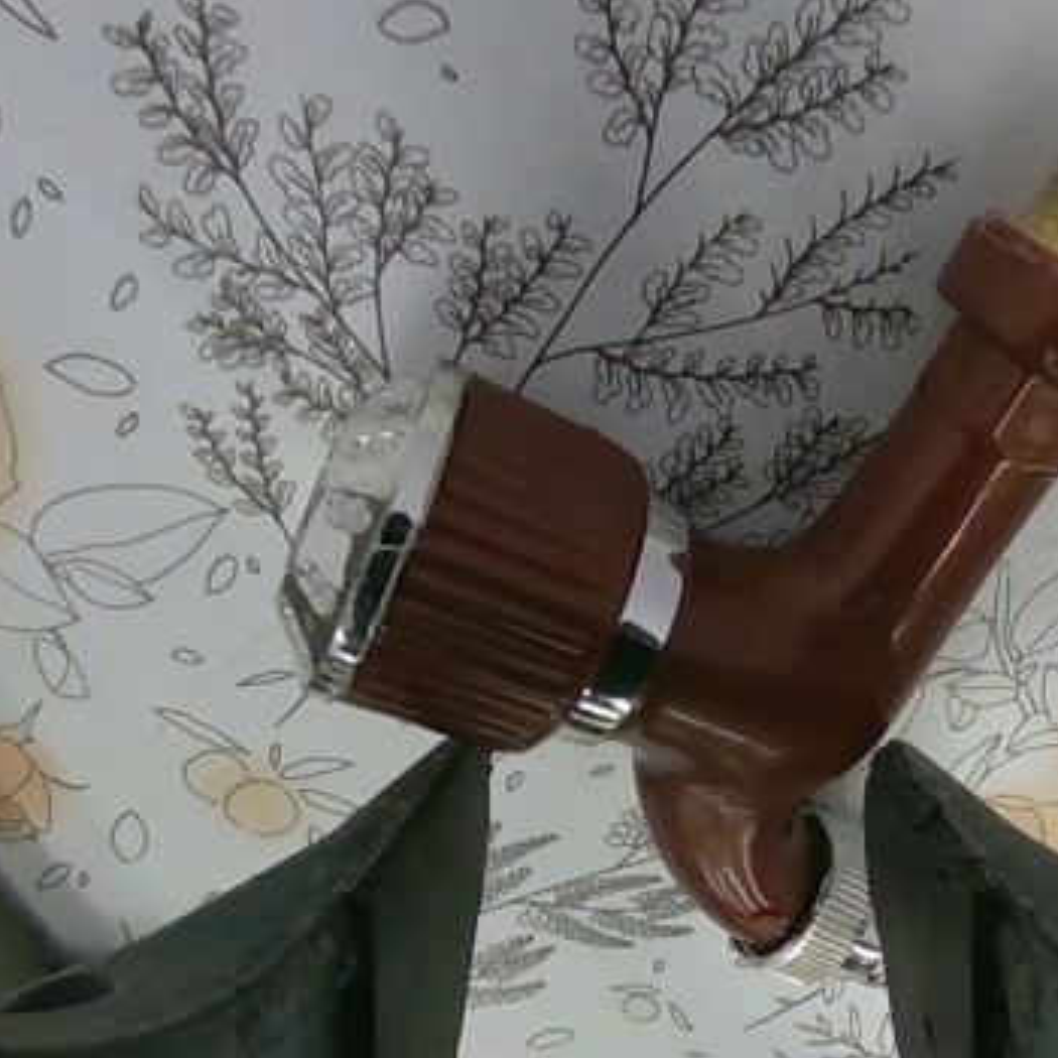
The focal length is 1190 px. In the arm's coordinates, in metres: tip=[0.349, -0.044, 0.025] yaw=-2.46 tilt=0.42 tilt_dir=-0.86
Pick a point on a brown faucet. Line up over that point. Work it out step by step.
Brown faucet: at (497, 593)
Going straight down, the gripper lands at: (673, 769)
Offset right in the image: about -0.018 m
Offset up in the image: about 0.032 m
Image right, in the arm's axes = (cos(yaw), sin(yaw)) = (cos(-2.46), sin(-2.46)) = (-0.777, -0.630)
Image up, in the arm's axes = (-sin(yaw), cos(yaw)) = (0.630, -0.777)
Move = offset right * image right + offset up * image up = -0.018 * (-0.777, -0.630) + 0.032 * (0.630, -0.777) = (0.034, -0.014) m
New position = tip + move = (0.349, -0.044) + (0.034, -0.014) = (0.383, -0.058) m
Distance to move = sqrt(0.034^2 + (-0.014)^2) = 0.037 m
Already lined up (within 0.02 m)? 0.037 >= 0.02, so no
